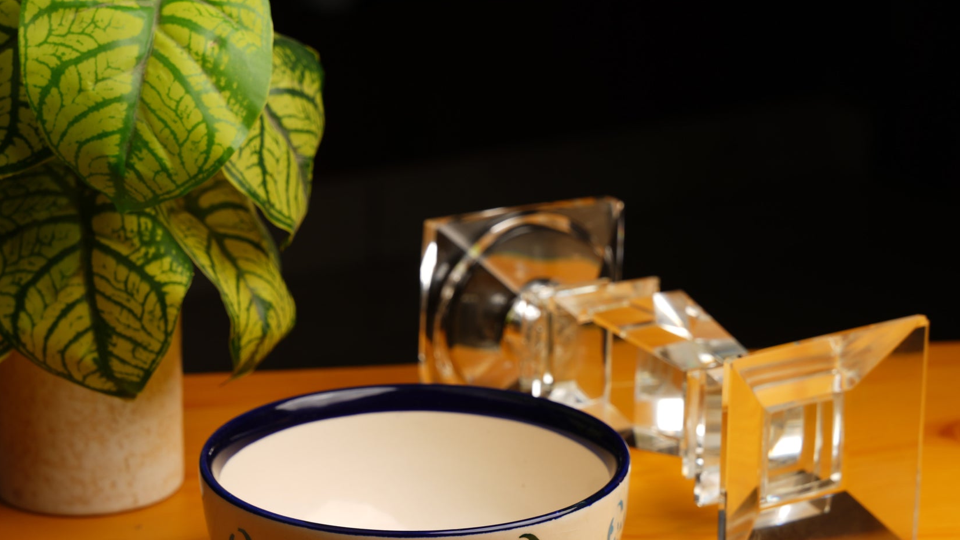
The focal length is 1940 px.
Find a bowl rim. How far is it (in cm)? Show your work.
Location: (408, 404)
Edge pixels: (205, 441), (625, 441)
Apparent size = 625 − 205 = 420 px
True size ≈ 15.7 cm
Depth = focal length × true size ÷ apparent size = 1940 × 15.7 ÷ 420 = 72.5 cm
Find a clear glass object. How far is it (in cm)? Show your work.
Location: (686, 387)
Edge pixels: (424, 243), (916, 509)
Apparent size = √((916 − 424)² + (509 − 243)²) = 559 px
True size ≈ 22.0 cm
Depth = focal length × true size ÷ apparent size = 1940 × 22.0 ÷ 559 = 76.4 cm
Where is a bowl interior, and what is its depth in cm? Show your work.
Location: (414, 470)
Edge pixels: (214, 470), (613, 470)
Apparent size = 613 − 214 = 399 px
True size ≈ 14.9 cm
Depth = focal length × true size ÷ apparent size = 1940 × 14.9 ÷ 399 = 72.4 cm
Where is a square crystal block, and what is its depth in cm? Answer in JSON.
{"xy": [820, 455], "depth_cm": 75.0}
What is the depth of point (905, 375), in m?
0.76
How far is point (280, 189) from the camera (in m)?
0.76
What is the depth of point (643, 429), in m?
0.83
